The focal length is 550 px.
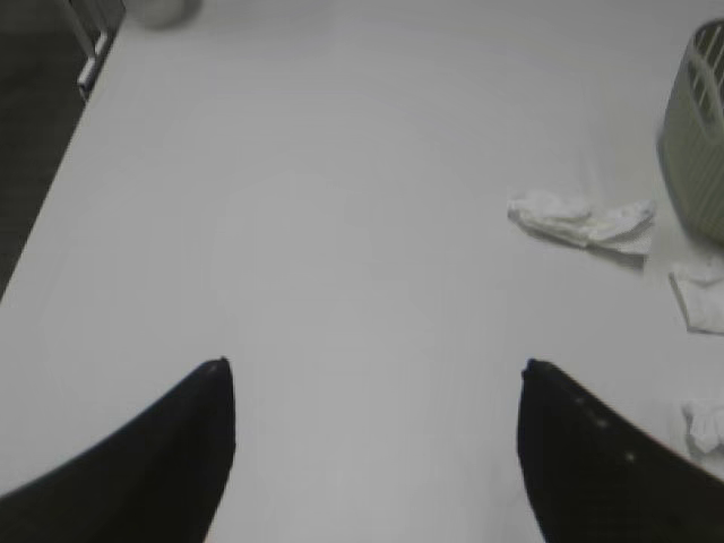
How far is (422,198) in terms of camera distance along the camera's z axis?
0.453m

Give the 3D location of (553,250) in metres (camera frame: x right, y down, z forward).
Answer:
(0.142, -0.004, 0.421)

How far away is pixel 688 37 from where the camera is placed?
56.5cm

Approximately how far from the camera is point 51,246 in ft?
1.416

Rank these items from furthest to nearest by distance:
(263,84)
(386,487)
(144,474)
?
(263,84)
(386,487)
(144,474)

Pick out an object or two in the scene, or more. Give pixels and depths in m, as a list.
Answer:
- crumpled tissue (583, 218): 0.418 m

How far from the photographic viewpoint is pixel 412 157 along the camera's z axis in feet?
1.570

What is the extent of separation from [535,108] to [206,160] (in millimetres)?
299

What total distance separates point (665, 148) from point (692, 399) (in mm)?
211

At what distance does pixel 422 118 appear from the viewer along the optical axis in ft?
1.660

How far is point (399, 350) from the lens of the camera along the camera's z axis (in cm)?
37.9

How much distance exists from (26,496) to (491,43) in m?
0.577

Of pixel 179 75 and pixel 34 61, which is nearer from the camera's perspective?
pixel 179 75

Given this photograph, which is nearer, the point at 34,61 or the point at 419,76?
the point at 419,76

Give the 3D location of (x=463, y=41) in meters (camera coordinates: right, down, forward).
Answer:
(0.099, -0.218, 0.567)

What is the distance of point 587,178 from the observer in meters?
0.465

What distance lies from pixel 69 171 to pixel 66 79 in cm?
125.0

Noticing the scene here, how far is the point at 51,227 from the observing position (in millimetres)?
442
